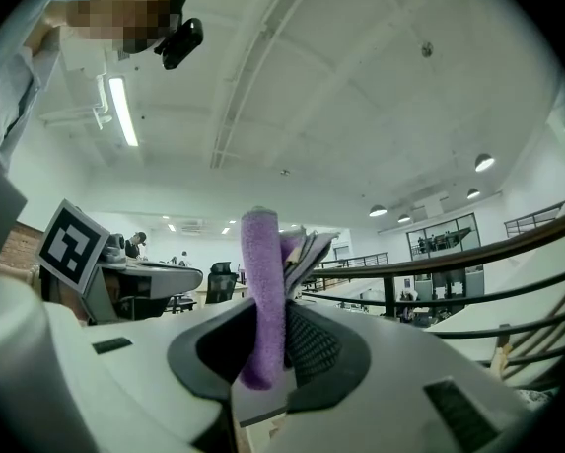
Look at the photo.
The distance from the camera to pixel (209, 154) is 276cm.
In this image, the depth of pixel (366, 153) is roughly 338cm.
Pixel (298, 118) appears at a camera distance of 240cm.
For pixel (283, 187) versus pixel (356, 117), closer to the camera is pixel (356, 117).
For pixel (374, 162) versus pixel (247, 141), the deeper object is pixel (374, 162).
